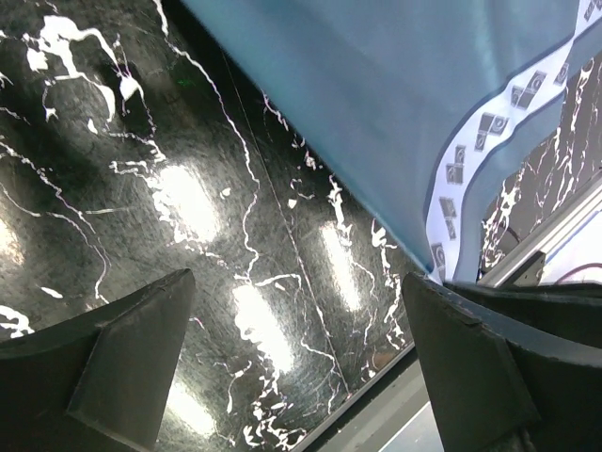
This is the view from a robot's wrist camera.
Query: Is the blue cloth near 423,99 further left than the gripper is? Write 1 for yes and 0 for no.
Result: 0
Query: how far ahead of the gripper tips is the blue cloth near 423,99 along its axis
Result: 17.1 centimetres
